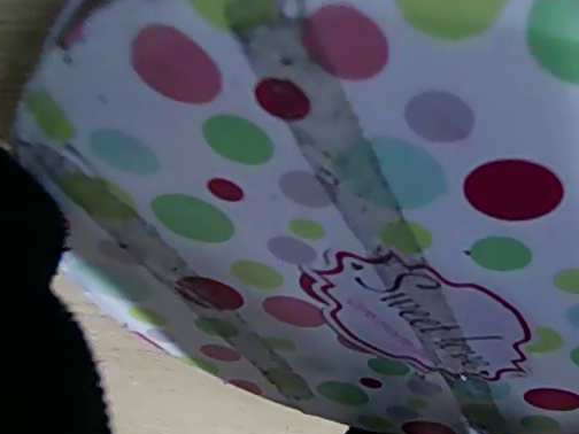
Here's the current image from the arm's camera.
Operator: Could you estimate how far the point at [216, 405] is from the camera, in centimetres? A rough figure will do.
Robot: 22 cm.
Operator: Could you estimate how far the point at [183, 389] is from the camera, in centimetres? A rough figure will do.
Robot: 21 cm.
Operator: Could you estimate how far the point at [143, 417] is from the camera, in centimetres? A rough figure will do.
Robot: 24 cm.
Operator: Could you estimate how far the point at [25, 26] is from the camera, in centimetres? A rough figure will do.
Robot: 9 cm.
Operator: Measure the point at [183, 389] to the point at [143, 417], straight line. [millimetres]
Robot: 41 mm.
